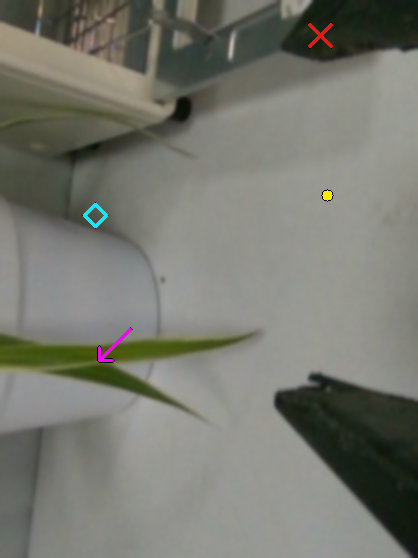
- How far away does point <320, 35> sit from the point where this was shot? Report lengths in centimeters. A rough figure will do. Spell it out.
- nine centimetres
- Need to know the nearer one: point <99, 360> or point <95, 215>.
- point <99, 360>
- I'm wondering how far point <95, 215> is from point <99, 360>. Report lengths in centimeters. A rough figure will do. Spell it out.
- twenty-seven centimetres
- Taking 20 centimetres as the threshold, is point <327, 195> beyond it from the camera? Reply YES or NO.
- YES
